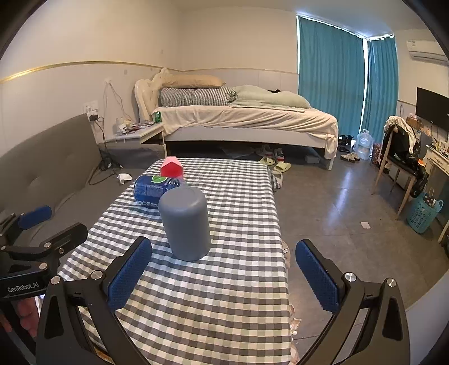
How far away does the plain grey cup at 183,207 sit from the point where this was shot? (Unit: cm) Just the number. 21.6
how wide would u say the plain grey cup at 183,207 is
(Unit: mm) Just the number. 65
